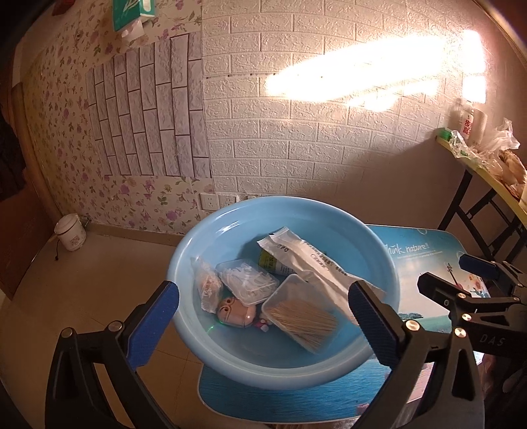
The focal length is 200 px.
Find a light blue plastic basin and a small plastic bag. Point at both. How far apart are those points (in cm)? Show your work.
Light blue plastic basin: pixel (251, 356), depth ≈ 20.1 cm
Small plastic bag: pixel (207, 282), depth ≈ 22.8 cm
Offset in the image plane ≈ 10.1 cm
Depth offset = 22.8 - 20.1 = 2.7 cm
Distance = √(offset in the image plane² + depth offset²) = √(10.1² + 2.7²) = 10.5 cm
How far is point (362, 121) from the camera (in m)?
0.575
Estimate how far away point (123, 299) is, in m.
0.828
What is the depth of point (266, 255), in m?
0.284
